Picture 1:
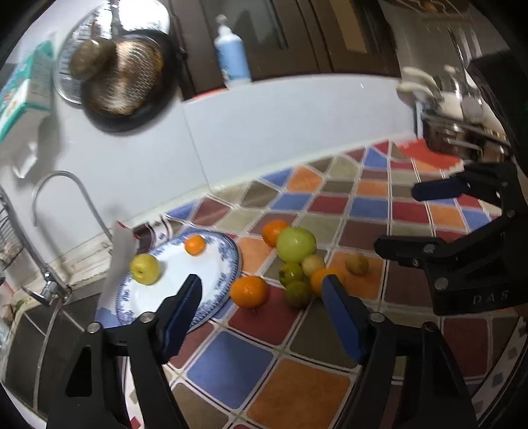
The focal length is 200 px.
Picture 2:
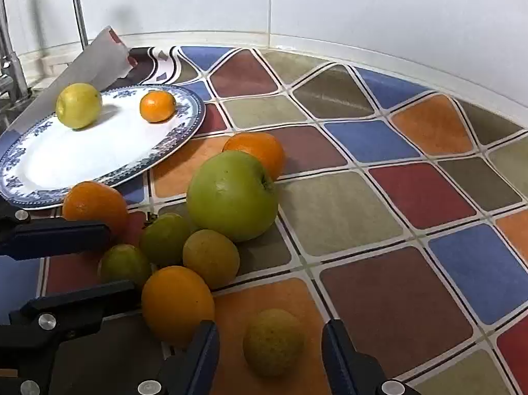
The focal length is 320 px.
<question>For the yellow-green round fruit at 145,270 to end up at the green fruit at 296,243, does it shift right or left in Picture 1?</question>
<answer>Right</answer>
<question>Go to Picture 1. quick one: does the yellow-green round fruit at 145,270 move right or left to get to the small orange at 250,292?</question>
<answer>Right</answer>
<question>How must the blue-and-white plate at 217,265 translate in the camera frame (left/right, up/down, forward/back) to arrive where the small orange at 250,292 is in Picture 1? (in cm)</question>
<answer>Right 5.2 centimeters, down 1.0 centimeters, back 8.5 centimeters</answer>
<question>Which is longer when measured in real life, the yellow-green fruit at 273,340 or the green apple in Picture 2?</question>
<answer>The green apple</answer>
